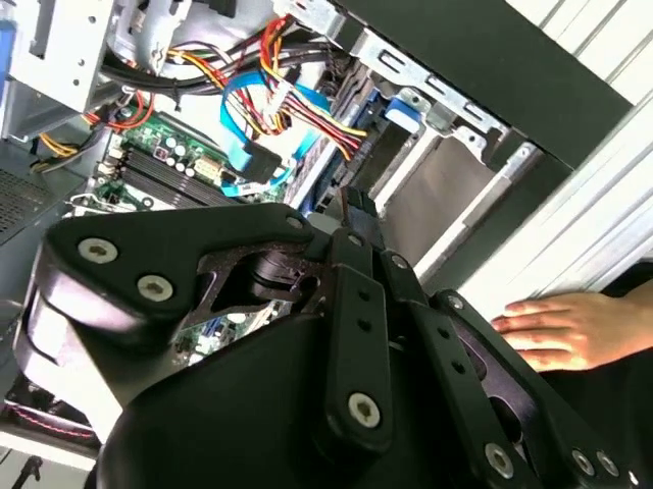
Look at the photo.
distance camera point [27, 321]
1. 4.8 centimetres
2. 11.3 centimetres
3. 7.4 centimetres
3

distance camera point [202, 179]
1. 36.4 centimetres
2. 109.0 centimetres
3. 52.4 centimetres
4. 75.6 centimetres
1

distance camera point [92, 448]
1. 7.9 centimetres
2. 16.3 centimetres
3. 33.7 centimetres
4. 3.8 centimetres
3

